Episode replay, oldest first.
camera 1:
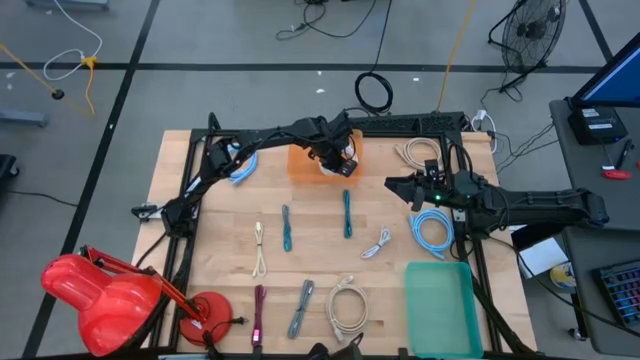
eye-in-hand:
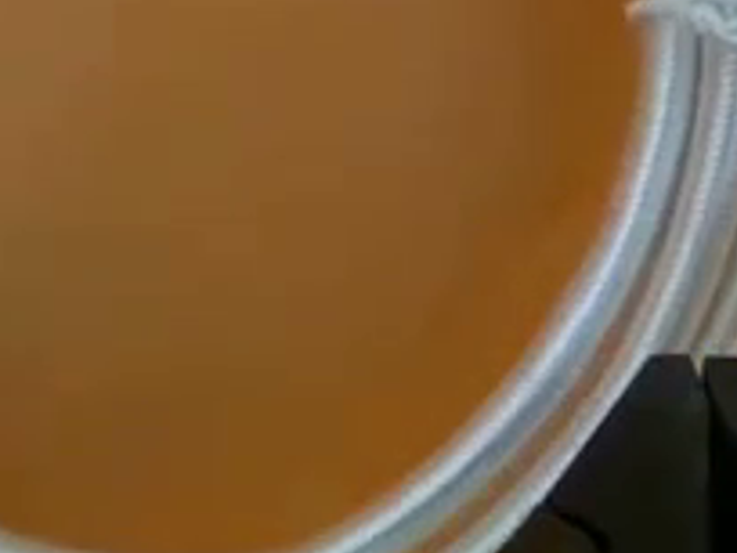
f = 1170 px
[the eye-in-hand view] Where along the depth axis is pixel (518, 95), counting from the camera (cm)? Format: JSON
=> {"value_cm": 13.0}
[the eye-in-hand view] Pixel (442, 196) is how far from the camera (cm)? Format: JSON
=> {"value_cm": 13.1}
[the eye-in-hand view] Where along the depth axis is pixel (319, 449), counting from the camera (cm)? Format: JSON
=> {"value_cm": 13.5}
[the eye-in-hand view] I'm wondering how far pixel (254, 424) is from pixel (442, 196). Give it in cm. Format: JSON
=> {"value_cm": 3.2}
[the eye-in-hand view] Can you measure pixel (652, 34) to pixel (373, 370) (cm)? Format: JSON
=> {"value_cm": 4.8}
